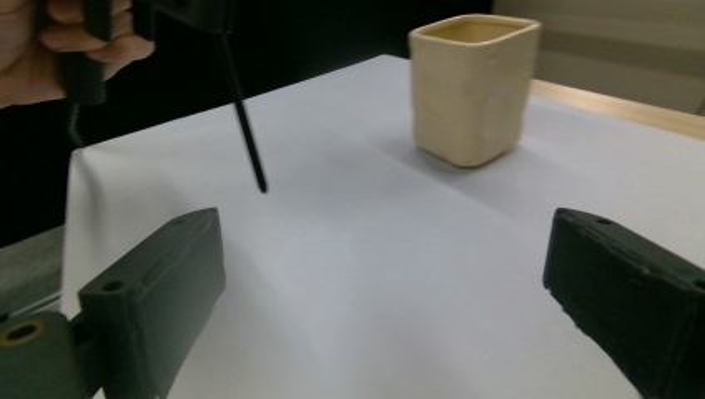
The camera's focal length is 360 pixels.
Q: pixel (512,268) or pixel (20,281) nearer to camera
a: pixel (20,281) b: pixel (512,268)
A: b
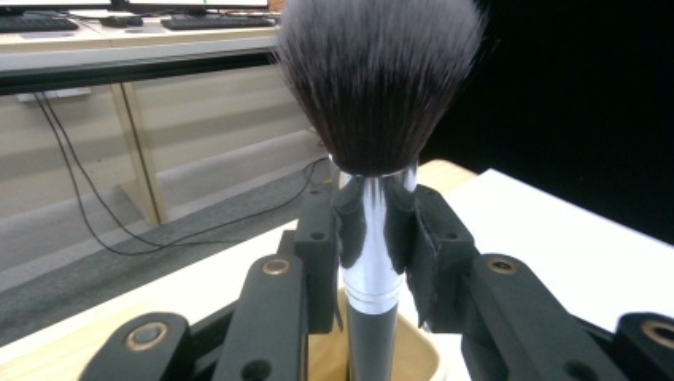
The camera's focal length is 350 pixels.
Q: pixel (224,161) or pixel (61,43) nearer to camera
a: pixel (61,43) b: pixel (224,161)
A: a
